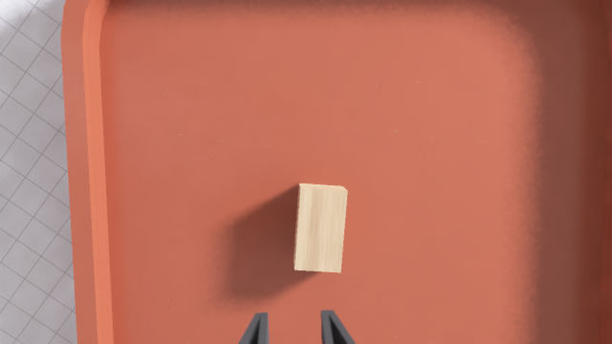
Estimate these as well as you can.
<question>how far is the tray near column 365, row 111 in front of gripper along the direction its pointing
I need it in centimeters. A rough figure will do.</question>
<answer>9 cm</answer>
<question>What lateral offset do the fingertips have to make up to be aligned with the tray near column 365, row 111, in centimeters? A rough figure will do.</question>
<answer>3 cm right</answer>
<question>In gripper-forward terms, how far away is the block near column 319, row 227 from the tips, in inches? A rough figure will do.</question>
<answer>3 in</answer>
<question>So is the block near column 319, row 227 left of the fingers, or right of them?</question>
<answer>right</answer>
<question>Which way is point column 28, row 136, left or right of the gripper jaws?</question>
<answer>left</answer>
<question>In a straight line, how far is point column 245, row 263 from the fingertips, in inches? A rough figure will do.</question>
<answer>3 in</answer>
